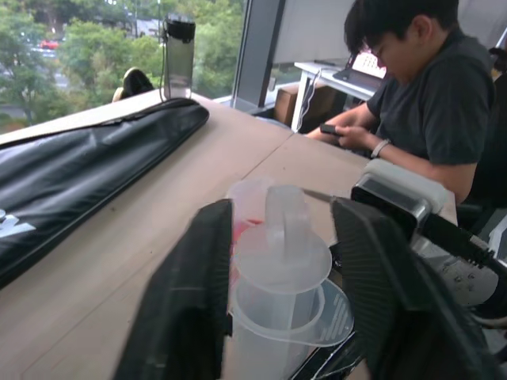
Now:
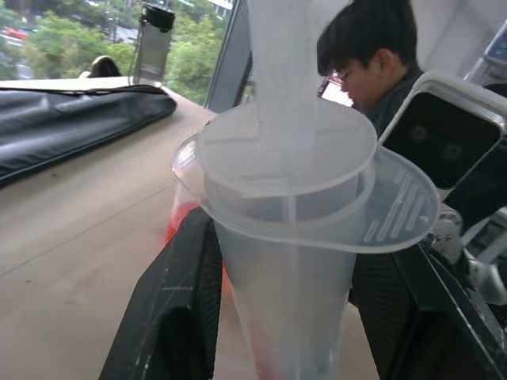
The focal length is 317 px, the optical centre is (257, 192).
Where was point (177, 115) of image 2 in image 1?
[210, 122]
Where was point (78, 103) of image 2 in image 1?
[121, 132]
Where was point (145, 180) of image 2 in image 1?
[191, 202]
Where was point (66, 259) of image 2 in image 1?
[138, 293]
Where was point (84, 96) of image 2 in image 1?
[124, 123]
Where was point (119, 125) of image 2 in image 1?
[160, 147]
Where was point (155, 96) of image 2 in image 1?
[187, 108]
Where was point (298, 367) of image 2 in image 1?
out of view
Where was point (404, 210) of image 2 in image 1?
moved
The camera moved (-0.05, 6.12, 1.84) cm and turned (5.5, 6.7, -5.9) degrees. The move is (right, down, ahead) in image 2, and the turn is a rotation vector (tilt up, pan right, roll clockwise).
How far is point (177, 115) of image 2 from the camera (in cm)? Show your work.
In image 1: (210, 122)
Lens distortion: small
Without the rotation = (210, 122) rotated by (-5.5, -6.7, 5.9) degrees = (178, 146)
Disparity in y = 146 - 115 = 31 px
Pixels from centre = 146 - 192 = -46 px
Depth = (focal length * move down - pixels from centre * move ahead) / disparity = (317 * 6.12 - (-46) * 1.84) / 31 = (1940.04 - (-84.64)) / 31 = 2024.68 / 31 = 65.3 cm
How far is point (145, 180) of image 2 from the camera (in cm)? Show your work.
In image 1: (191, 202)
Lens distortion: small
Without the rotation = (191, 202) rotated by (-5.5, -6.7, 5.9) degrees = (148, 224)
Disparity in y = 224 - 180 = 44 px
Pixels from centre = 224 - 192 = 32 px
Depth = (focal length * move down - pixels from centre * move ahead) / disparity = (317 * 6.12 - 32 * 1.84) / 44 = (1940.04 - 58.88) / 44 = 1881.16 / 44 = 42.8 cm
